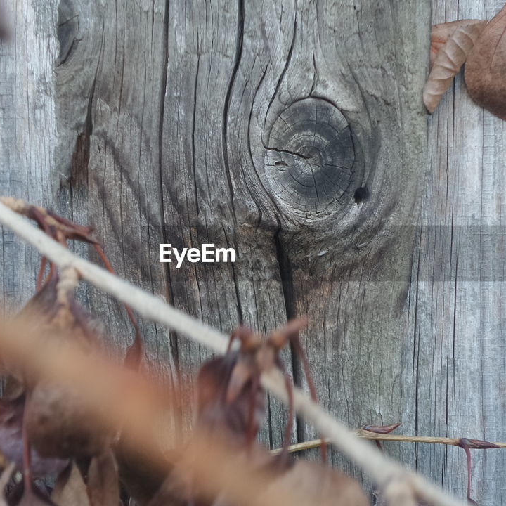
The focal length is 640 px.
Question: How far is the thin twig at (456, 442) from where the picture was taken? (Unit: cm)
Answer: The thin twig at (456, 442) sits about 17.0 centimetres away.

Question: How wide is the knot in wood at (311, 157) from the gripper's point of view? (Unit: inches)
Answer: Somewhere near 1.0 inches.

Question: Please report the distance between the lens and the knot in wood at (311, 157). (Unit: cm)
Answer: Somewhere near 17.3 centimetres.

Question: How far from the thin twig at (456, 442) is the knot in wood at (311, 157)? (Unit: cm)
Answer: It comes to 8.5 centimetres.

